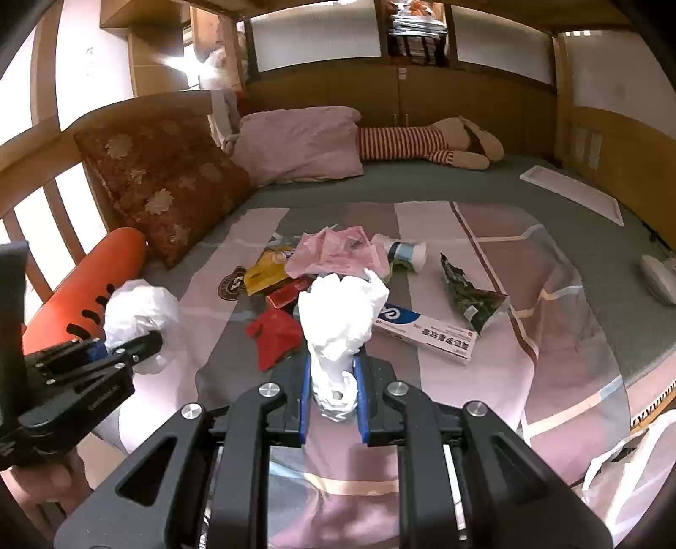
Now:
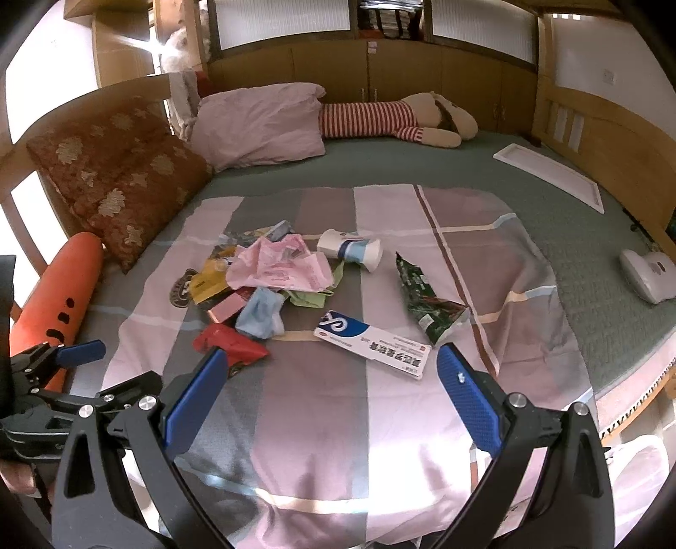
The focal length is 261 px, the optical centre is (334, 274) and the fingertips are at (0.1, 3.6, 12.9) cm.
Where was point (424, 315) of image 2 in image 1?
[469, 306]
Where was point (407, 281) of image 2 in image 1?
[453, 276]
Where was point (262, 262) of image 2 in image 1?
[327, 249]
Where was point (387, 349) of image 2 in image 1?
[438, 334]
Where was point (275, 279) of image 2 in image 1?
[336, 267]
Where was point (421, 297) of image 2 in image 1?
[465, 291]
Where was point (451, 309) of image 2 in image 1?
[494, 298]
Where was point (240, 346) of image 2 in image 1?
[296, 330]
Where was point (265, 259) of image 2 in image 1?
[331, 247]
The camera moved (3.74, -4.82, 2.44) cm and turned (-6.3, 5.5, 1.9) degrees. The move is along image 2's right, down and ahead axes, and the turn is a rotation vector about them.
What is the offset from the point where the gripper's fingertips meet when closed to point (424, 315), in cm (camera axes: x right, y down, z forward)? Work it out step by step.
Same point in image 1: (469, 306)
Lens distortion: large, but it has little effect on this depth
Without the rotation = (469, 306) rotated by (6.3, -5.5, -1.9) degrees = (438, 273)
Disparity in y = 273 - 315 = -42 px
Pixels from centre = 273 - 274 = -1 px
Depth = (focal length * move down - pixels from centre * move ahead) / disparity = (261 * (-4.82) - (-1) * 2.44) / (-42) = (-1258.02 - (-2.44)) / (-42) = -1255.58 / (-42) = 29.9 cm
Right of the camera ≈ 10.9 cm
Down from the camera ≈ 4.9 cm
From the fingertips = (right, down, depth) - fingertips = (10.9, 4.9, 29.9) - (0.1, 3.6, 12.9) = (10.8, 1.3, 17.0) cm
Would closing now pinch that exact spot? no
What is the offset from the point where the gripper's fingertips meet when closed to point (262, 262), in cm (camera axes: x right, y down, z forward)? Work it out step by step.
Same point in image 1: (327, 249)
Lens distortion: small
Without the rotation = (327, 249) rotated by (6.3, -5.5, -1.9) degrees = (300, 220)
Disparity in y = 220 - 262 = -42 px
Pixels from centre = 220 - 274 = -54 px
Depth = (focal length * move down - pixels from centre * move ahead) / disparity = (261 * (-4.82) - (-54) * 2.44) / (-42) = (-1258.02 - (-131.76)) / (-42) = -1126.26 / (-42) = 26.8 cm
Right of the camera ≈ -7.6 cm
Down from the camera ≈ -1.3 cm
From the fingertips = (right, down, depth) - fingertips = (-7.6, -1.3, 26.8) - (0.1, 3.6, 12.9) = (-7.7, -4.9, 13.9) cm
Would closing now pinch that exact spot? no
